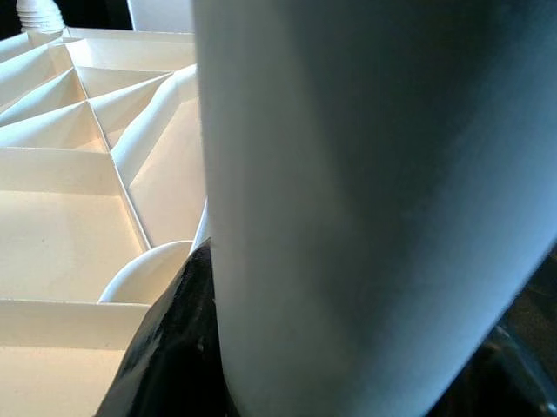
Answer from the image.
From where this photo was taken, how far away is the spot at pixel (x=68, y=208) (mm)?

221 millimeters

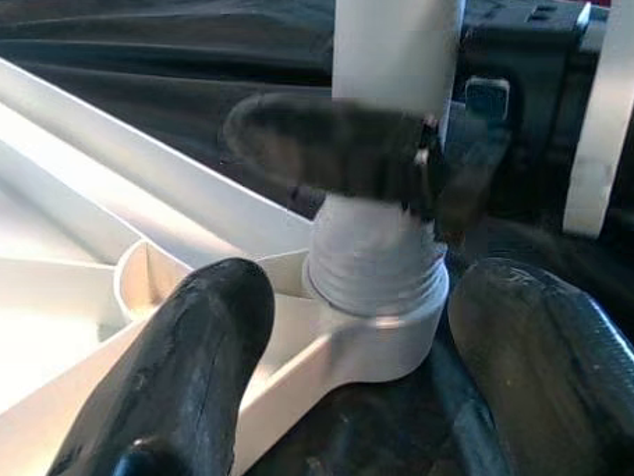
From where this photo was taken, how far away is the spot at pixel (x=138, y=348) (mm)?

71 millimeters

